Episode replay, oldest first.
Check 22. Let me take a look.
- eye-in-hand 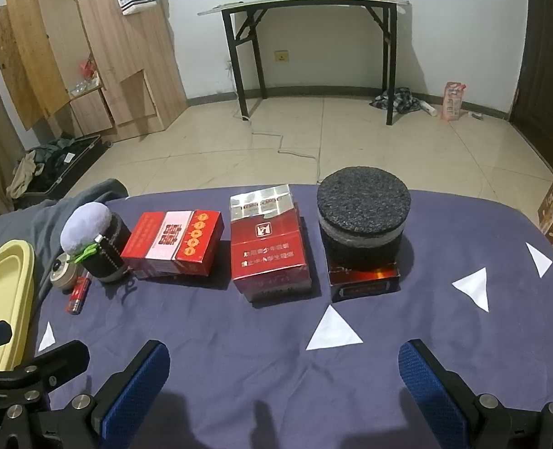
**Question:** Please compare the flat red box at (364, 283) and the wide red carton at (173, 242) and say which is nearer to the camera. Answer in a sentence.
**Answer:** It's the flat red box.

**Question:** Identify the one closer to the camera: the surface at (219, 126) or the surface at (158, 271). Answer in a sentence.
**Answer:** The surface at (158, 271) is nearer the lens.

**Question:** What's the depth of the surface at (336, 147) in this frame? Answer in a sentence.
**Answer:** It's roughly 121.3 cm from the lens.

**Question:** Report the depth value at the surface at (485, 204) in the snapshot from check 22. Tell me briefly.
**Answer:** 25.0 cm.

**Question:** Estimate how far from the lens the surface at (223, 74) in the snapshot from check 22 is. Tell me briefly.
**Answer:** 165.9 cm.

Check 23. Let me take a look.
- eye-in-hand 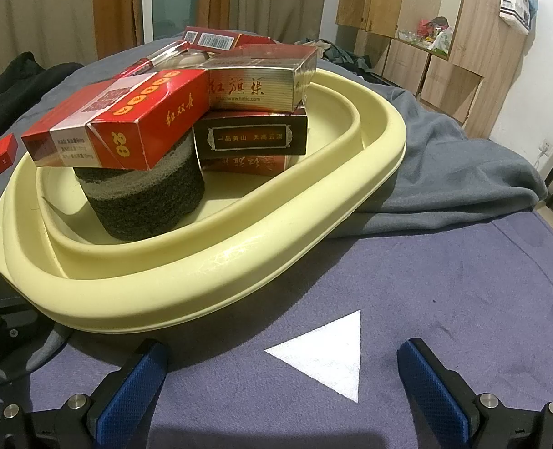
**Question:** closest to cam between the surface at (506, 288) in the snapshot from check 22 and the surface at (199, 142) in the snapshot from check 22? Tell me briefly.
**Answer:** the surface at (506, 288) in the snapshot from check 22

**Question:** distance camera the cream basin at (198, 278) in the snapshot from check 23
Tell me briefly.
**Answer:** Close to 7.7 cm.

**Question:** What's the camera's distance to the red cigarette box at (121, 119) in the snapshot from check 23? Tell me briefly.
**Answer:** 8.8 cm.

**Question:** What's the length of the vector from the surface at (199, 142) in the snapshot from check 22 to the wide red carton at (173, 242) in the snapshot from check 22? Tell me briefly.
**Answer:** 129.0 cm

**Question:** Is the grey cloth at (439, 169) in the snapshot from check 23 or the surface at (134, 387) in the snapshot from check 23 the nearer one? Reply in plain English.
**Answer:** The surface at (134, 387) in the snapshot from check 23, I think.

